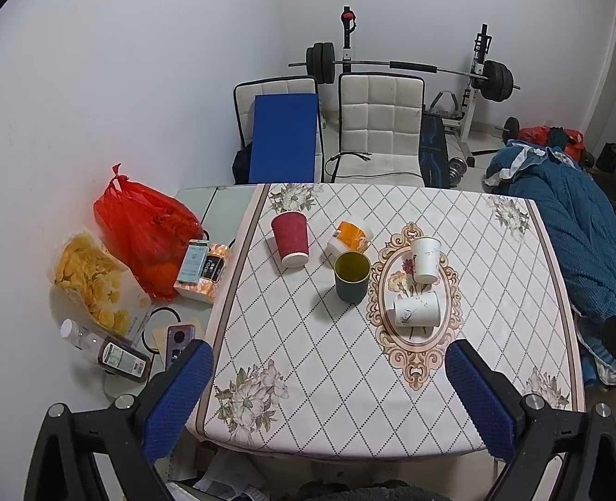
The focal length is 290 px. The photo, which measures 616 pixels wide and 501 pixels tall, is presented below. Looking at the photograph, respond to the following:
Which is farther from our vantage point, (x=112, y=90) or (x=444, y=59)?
(x=444, y=59)

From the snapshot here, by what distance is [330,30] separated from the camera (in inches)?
65.27

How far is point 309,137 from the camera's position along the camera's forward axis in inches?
46.69

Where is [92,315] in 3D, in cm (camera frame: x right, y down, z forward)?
(-45.7, 13.1, 46.0)

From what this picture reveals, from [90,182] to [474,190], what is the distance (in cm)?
208.8

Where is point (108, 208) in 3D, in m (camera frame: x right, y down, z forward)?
(-0.441, -0.095, 0.510)

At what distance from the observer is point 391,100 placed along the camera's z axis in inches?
45.12

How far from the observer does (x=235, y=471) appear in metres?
0.81

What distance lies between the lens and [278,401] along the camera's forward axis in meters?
0.49

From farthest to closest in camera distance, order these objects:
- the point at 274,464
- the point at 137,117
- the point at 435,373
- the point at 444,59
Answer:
the point at 444,59
the point at 274,464
the point at 137,117
the point at 435,373

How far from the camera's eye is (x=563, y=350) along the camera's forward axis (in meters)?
0.43

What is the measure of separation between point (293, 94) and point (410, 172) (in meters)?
0.66

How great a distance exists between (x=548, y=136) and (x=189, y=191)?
104.75 inches

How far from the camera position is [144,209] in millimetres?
569

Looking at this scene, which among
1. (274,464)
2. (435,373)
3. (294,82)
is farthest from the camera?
(294,82)

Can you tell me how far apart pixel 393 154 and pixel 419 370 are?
113.4cm

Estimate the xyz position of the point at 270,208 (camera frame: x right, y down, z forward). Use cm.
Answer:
(-10.4, -11.6, 78.3)

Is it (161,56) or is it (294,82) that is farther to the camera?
(294,82)

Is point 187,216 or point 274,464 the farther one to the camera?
point 274,464

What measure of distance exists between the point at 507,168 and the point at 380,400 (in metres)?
1.69

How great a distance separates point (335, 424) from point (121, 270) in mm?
545

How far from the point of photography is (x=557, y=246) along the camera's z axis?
1011mm

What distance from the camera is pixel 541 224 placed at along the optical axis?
2.118ft
